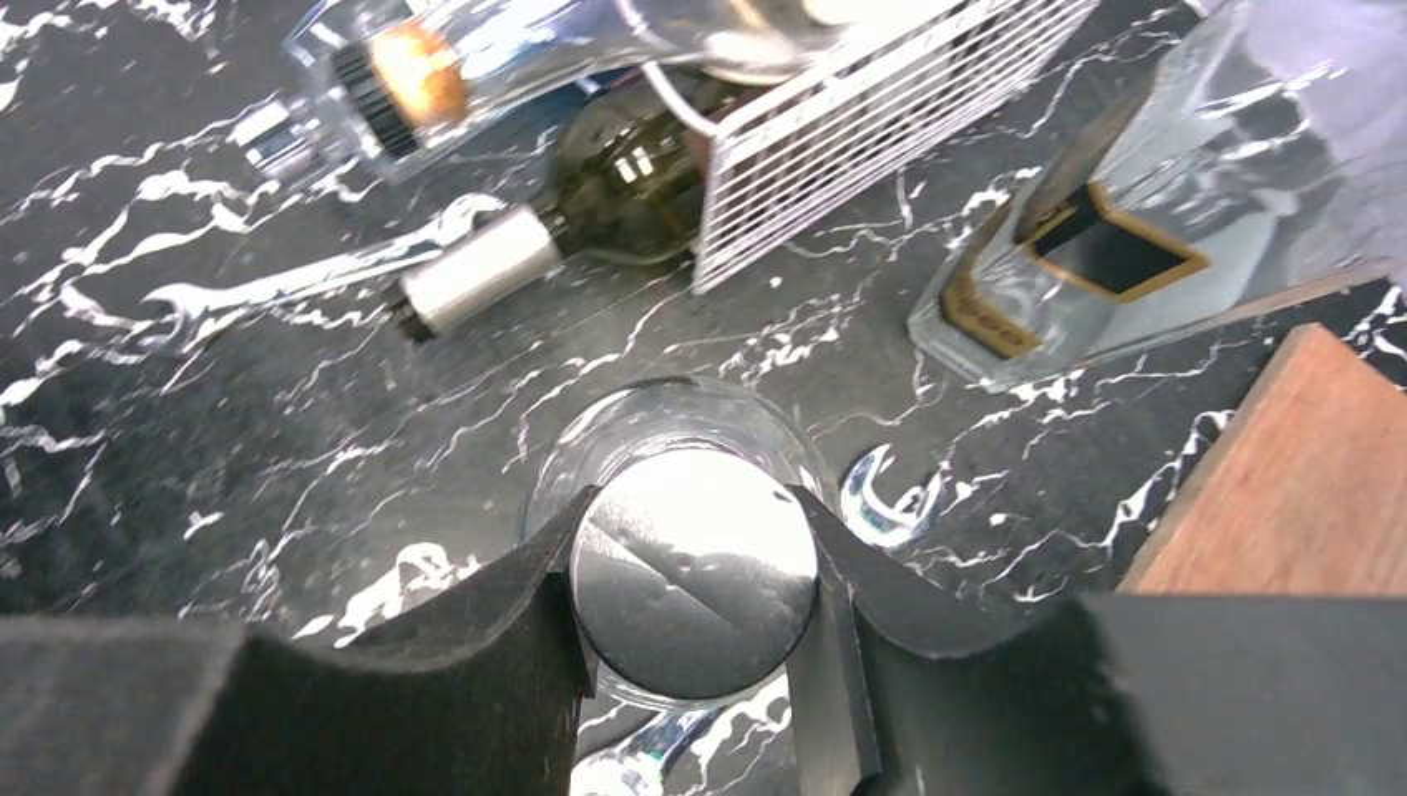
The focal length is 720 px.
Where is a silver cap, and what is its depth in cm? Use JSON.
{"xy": [691, 551], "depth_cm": 9.5}
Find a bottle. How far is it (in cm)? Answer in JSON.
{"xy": [1213, 208], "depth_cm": 18.0}
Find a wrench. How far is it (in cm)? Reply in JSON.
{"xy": [208, 307], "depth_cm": 32.7}
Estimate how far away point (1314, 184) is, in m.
0.165
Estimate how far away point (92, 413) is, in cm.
31.8
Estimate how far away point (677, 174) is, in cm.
28.4
